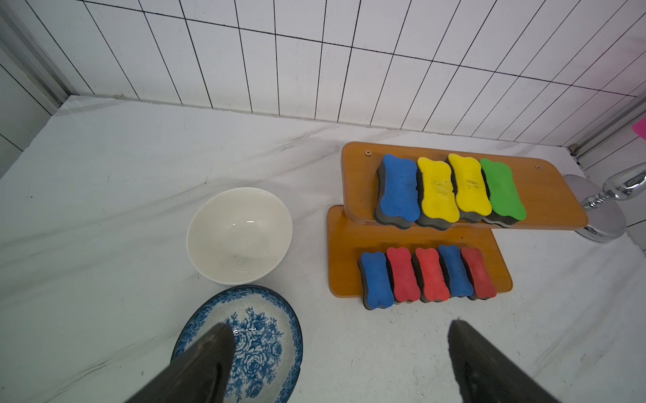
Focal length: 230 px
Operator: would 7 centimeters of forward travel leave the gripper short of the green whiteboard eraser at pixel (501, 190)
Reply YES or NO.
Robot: YES
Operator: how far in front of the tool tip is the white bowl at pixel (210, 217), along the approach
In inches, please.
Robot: 7.3 inches
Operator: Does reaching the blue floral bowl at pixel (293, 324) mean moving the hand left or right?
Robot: Left
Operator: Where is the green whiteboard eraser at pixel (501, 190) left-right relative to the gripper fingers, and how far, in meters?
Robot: 0.172 meters right
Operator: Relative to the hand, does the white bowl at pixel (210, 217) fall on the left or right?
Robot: Left
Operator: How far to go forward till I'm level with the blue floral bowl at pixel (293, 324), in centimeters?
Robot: 9.5 centimeters
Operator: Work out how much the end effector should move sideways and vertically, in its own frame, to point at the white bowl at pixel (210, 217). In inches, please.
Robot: 6.2 inches left; 2.2 inches down
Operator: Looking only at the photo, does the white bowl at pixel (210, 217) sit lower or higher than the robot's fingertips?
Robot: Higher
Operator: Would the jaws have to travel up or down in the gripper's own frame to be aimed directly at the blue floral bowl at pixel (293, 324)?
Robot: Down
